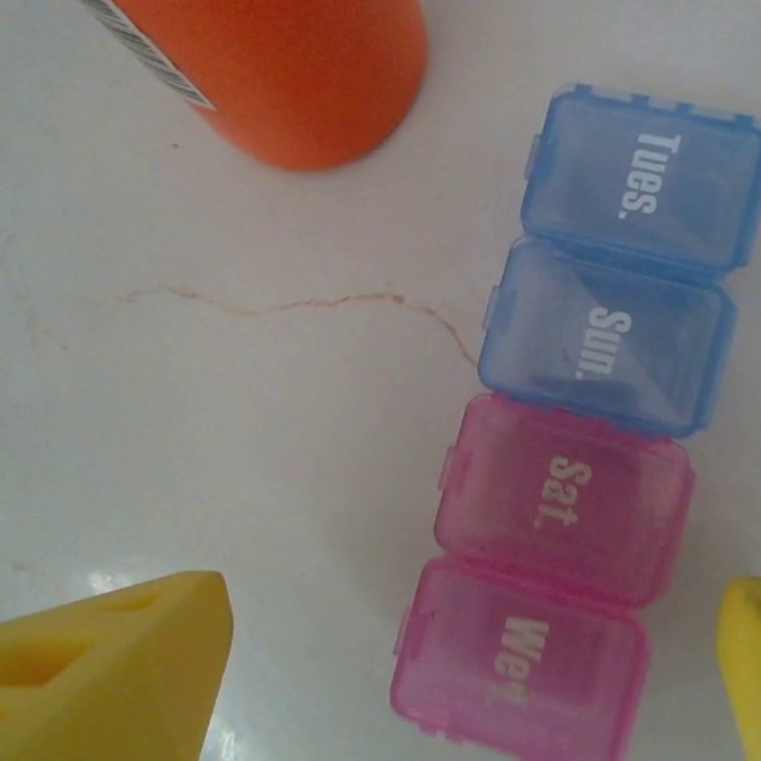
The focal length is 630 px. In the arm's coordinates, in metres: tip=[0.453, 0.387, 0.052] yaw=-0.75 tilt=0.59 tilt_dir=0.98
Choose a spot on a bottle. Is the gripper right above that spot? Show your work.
Bottle: at (279, 72)
Going straight down, the gripper lands at: (478, 590)
Offset right in the picture ~ -0.032 m
Offset up in the picture ~ 0.085 m
Picture right, in the arm's axes = (cos(yaw), sin(yaw)) = (cos(-0.75), sin(-0.75)) = (0.732, -0.682)
Picture up, in the arm's axes = (-sin(yaw), cos(yaw)) = (0.682, 0.732)
Move = offset right * picture right + offset up * picture up = -0.032 * (0.732, -0.682) + 0.085 * (0.682, 0.732) = (0.035, 0.084) m
Goal = tip + move = (0.453, 0.387) + (0.035, 0.084) = (0.488, 0.471) m
Distance to move = sqrt(0.035**2 + 0.084**2) = 0.091 m
Lined up (within 0.02 m)? 0.091 >= 0.02, so no
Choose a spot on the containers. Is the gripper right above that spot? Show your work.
Containers: at (595, 430)
Going straight down, the gripper lands at: (478, 590)
Offset right in the picture ~ 0.019 m
Offset up in the picture ~ 0.028 m
Picture right, in the arm's axes = (cos(yaw), sin(yaw)) = (cos(-0.75), sin(-0.75)) = (0.732, -0.682)
Picture up, in the arm's axes = (-sin(yaw), cos(yaw)) = (0.682, 0.732)
Move = offset right * picture right + offset up * picture up = 0.019 * (0.732, -0.682) + 0.028 * (0.682, 0.732) = (0.033, 0.008) m
Goal = tip + move = (0.453, 0.387) + (0.033, 0.008) = (0.486, 0.395) m
Distance to move = sqrt(0.033**2 + 0.008**2) = 0.034 m
Lined up (within 0.02 m)? 0.034 >= 0.02, so no
